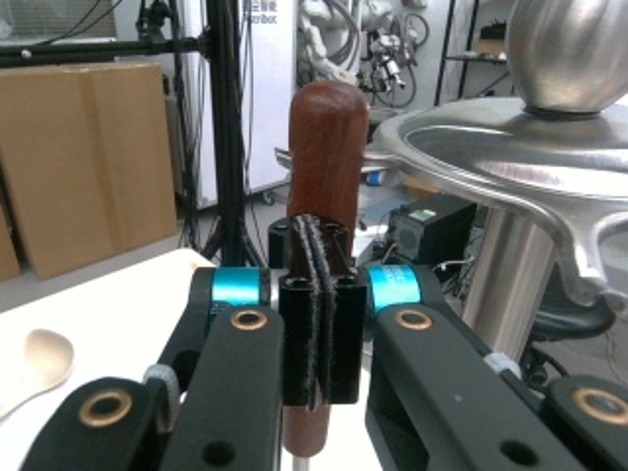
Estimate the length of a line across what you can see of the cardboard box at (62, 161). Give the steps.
Physical size: about 74.6 cm
Edges: (4, 178), (165, 132)
Apparent size = sqrt((165 - 4)^2 + (178 - 132)^2) = 167 px
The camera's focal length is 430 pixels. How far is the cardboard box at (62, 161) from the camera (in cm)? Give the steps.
Distance = focal length * physical size / apparent size = 430 * 74.6 / 167 = 192.1 cm
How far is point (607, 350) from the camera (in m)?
1.53
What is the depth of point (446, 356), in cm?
6.3
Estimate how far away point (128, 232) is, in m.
2.19
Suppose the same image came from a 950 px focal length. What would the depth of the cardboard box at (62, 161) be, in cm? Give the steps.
Distance = focal length * physical size / apparent size = 950 * 74.6 / 167 = 424.4 cm
